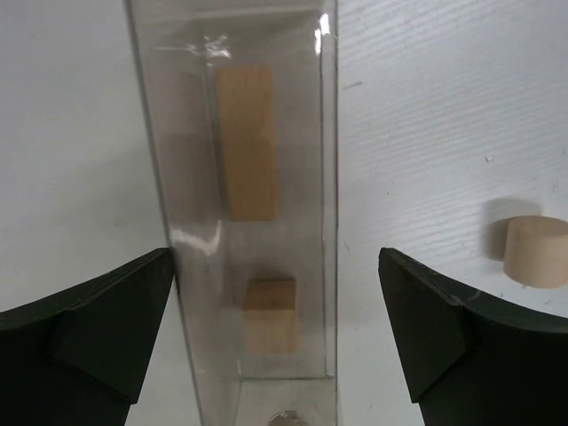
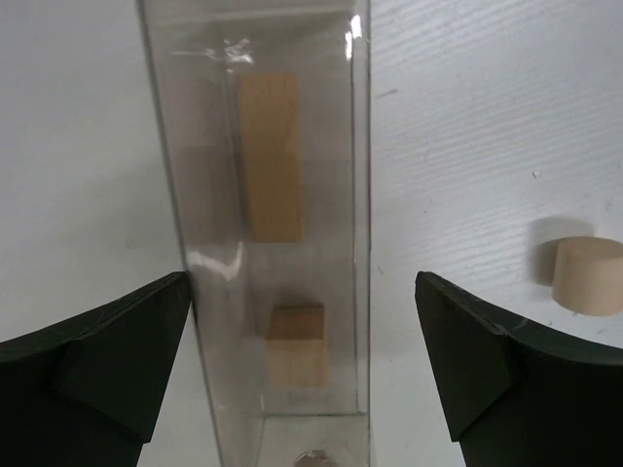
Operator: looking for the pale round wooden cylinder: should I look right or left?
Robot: right
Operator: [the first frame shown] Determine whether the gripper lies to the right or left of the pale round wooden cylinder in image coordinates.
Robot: left
